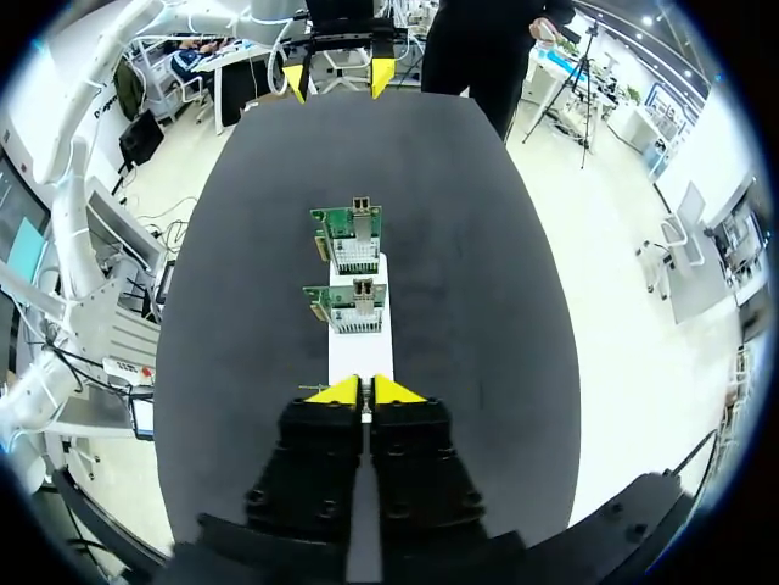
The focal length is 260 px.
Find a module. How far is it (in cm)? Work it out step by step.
Pixel: (347, 238)
Endpoints: (316, 238), (380, 234)
Apparent size = sqrt((380 - 316)^2 + (238 - 234)^2) = 64 px
Physical size: about 6.7 cm
Depth = focal length * physical size / apparent size = 260 * 6.7 / 64 = 27.2 cm
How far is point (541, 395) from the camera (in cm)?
27.9
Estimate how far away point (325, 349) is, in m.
0.32
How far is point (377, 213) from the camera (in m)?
0.22
